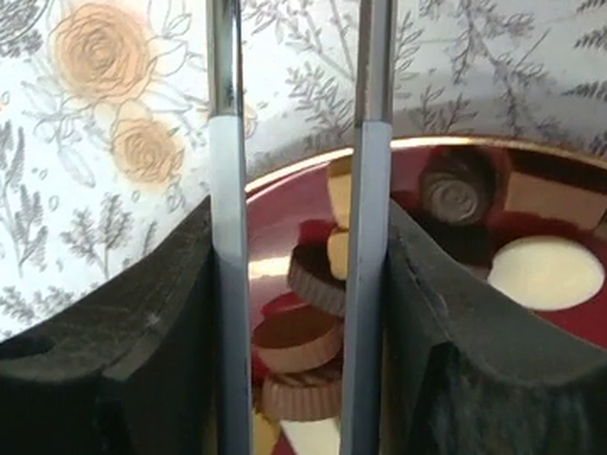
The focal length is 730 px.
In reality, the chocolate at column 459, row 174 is 2.6 centimeters wide.
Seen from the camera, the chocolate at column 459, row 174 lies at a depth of 25.7 centimeters.
